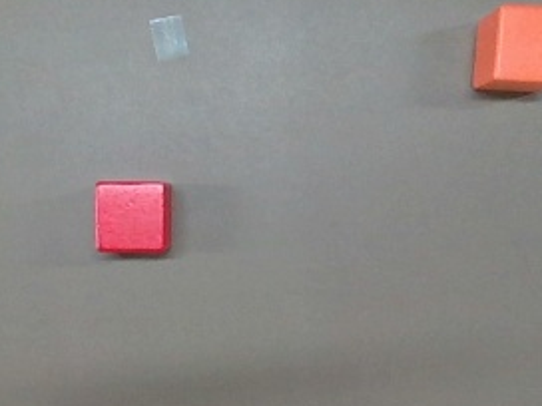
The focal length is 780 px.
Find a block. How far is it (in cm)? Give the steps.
Position in the image: (521, 40)
Edge pixels: (520, 93), (525, 5)
Size in the image = √((525 - 520)² + (93 - 5)²) = 88 px
Real size ≈ 5.6 cm
Distance = focal length × real size / size in the image = 780 × 5.6 / 88 = 49.6 cm
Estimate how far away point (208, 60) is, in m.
0.56
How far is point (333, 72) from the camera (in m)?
0.56
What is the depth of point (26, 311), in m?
0.60
